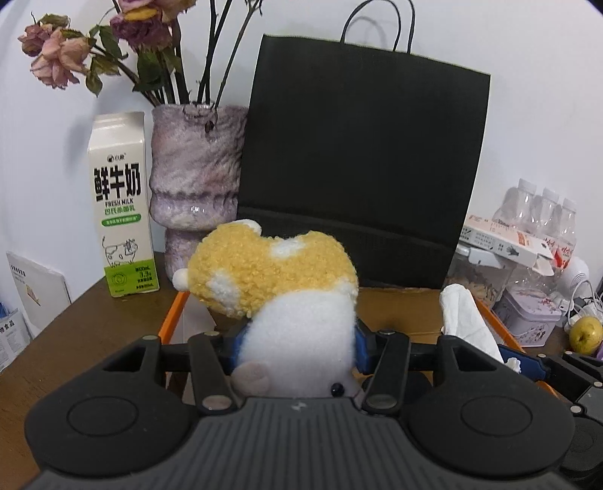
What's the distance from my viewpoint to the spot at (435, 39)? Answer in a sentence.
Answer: The image puts the spot at (435, 39) at a depth of 28.0 cm.
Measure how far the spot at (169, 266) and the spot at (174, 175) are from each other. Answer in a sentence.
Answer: Measured point to point, the spot at (169, 266) and the spot at (174, 175) are 13.5 cm apart.
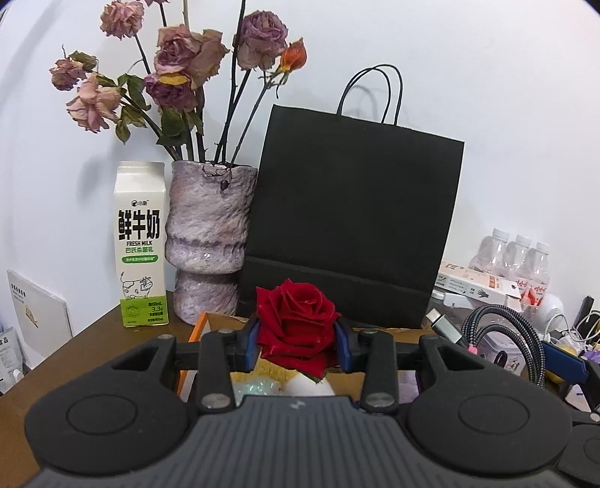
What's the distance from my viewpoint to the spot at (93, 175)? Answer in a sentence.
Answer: The image puts the spot at (93, 175) at a depth of 47.3 cm.
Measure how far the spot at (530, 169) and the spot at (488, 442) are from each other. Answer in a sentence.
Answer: Measured point to point, the spot at (530, 169) and the spot at (488, 442) are 56.0 cm apart.
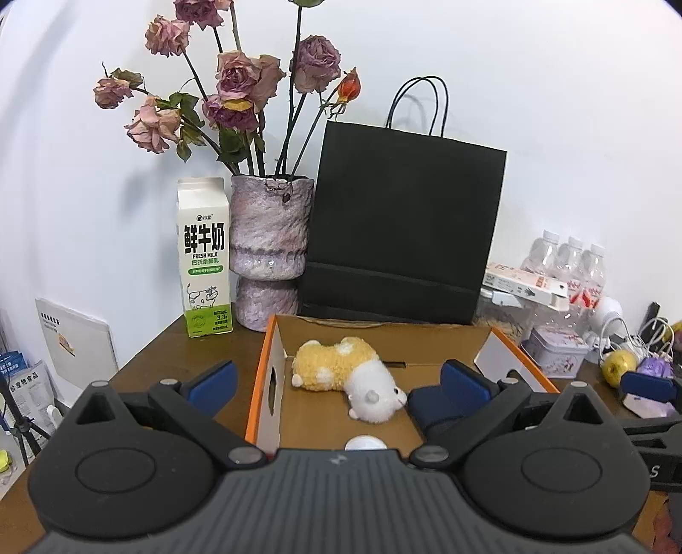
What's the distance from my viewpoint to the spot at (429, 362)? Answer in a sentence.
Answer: The image puts the spot at (429, 362) at a depth of 44.8 cm.
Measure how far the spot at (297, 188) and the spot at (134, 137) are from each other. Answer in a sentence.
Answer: Measured point to point, the spot at (297, 188) and the spot at (134, 137) are 22.9 cm apart.
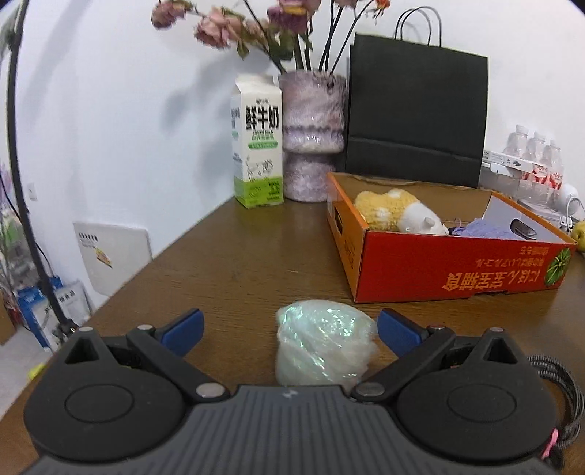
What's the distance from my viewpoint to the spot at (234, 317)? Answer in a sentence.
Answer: The image puts the spot at (234, 317) at a depth of 21.7 cm.
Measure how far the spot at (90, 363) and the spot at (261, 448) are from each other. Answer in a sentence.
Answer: Measured point to point, the spot at (90, 363) and the spot at (261, 448) are 5.5 cm apart.
